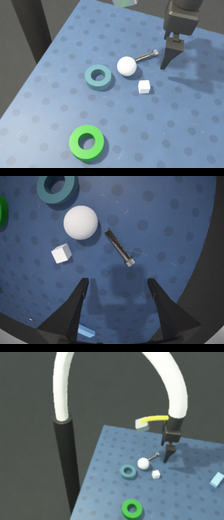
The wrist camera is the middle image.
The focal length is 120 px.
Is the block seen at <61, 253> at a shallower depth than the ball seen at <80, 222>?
nope

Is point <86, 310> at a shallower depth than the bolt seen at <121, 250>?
nope

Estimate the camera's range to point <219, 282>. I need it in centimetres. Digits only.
137.2

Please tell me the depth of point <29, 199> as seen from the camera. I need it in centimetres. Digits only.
13.5

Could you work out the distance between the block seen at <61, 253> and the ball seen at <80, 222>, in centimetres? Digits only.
6.3

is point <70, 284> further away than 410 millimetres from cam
nope

